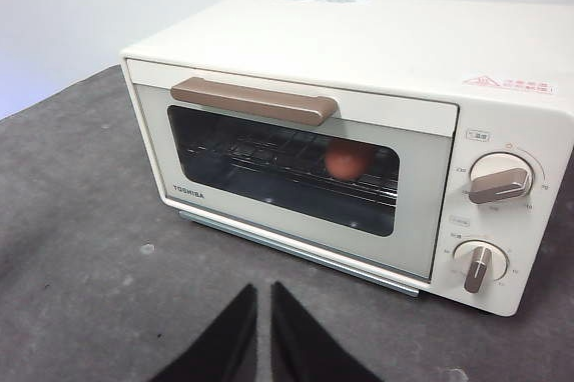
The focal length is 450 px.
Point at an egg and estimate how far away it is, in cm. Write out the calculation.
Location: (348, 157)
Edges: (324, 156), (371, 164)
Size in the image = √((371 - 324)² + (164 - 156)²) = 48 px
Actual size ≈ 3.7 cm
Depth = focal length · actual size / size in the image = 450 · 3.7 / 48 = 34.7 cm
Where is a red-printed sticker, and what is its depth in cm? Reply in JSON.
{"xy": [484, 80], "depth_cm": 29.0}
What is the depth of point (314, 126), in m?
0.315
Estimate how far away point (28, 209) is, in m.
0.576
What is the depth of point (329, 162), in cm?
36.2
